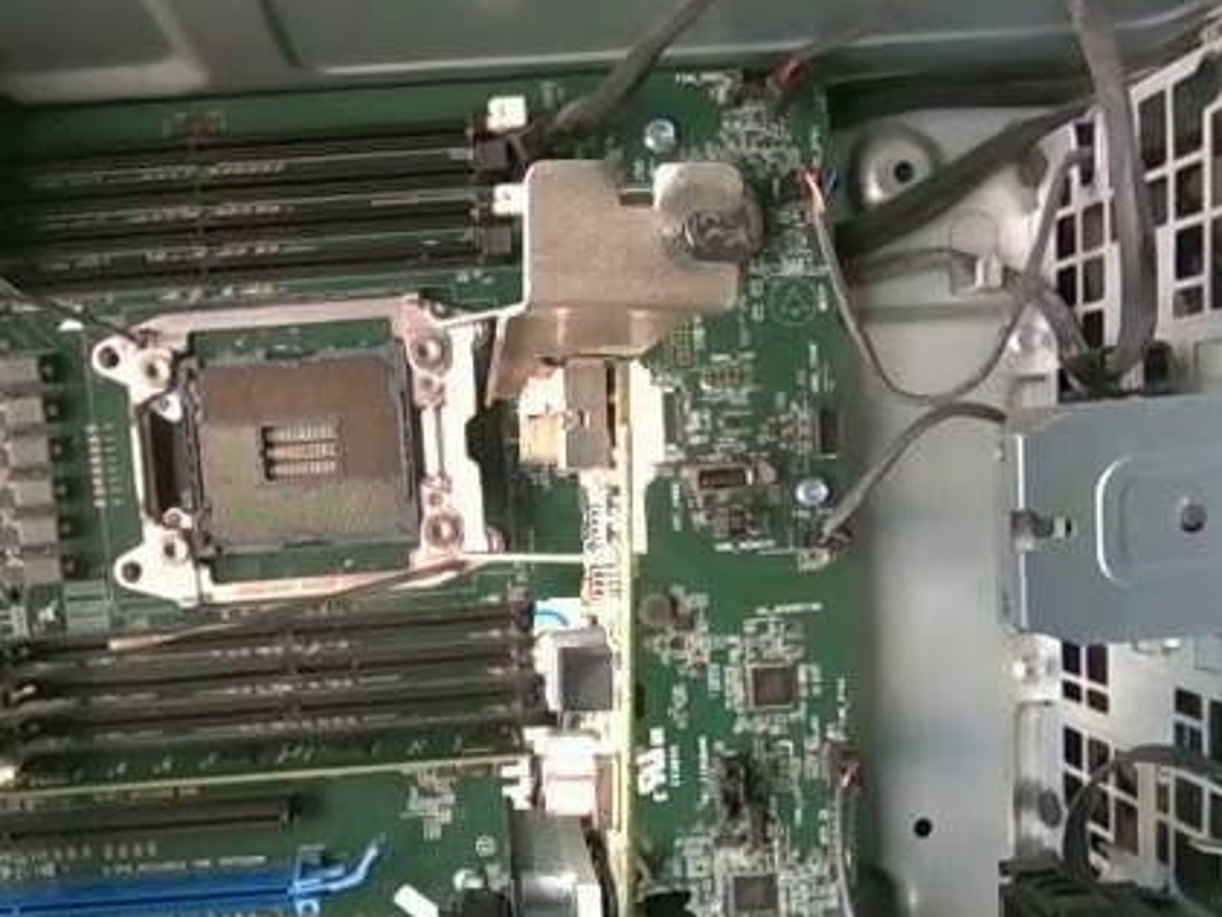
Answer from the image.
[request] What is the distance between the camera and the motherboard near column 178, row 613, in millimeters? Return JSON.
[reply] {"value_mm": 302}
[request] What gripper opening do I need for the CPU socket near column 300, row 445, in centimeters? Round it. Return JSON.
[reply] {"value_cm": 8}
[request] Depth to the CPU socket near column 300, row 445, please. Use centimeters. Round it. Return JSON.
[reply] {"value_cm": 30}
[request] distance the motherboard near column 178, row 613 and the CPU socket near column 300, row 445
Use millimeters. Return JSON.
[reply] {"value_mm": 55}
